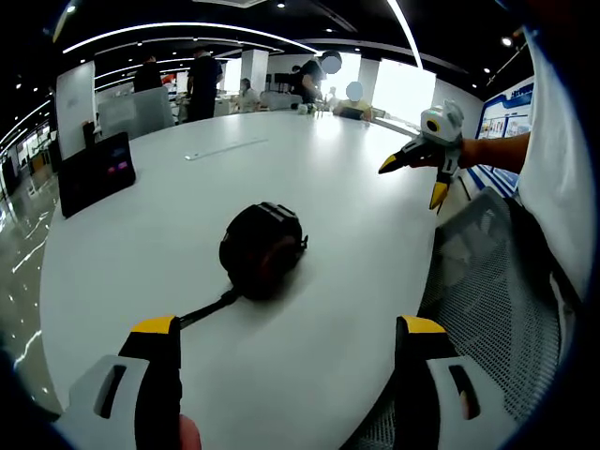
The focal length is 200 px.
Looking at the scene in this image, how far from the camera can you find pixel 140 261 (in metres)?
0.207

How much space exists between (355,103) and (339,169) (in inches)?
69.43

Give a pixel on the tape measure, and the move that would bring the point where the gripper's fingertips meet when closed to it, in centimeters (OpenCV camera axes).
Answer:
(263, 246), offset (-2.9, -4.3, 4.7)

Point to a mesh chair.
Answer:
(478, 300)

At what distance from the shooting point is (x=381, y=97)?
3.940m

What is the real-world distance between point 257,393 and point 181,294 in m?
0.132

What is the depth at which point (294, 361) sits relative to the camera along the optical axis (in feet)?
0.502

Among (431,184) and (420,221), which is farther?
(431,184)

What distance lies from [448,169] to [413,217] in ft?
0.465

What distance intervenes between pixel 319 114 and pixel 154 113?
4.014ft

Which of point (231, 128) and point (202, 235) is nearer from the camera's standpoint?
point (202, 235)

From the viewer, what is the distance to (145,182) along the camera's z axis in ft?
1.186

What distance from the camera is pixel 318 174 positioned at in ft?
1.511

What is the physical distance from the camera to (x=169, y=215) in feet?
0.937

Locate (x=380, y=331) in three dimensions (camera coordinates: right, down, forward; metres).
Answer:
(0.094, 0.115, 0.184)

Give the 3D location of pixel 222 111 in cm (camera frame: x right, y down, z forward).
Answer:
(-130.4, -210.8, 295.5)

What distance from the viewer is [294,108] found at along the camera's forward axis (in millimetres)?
1505

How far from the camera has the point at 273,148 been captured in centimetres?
58.5
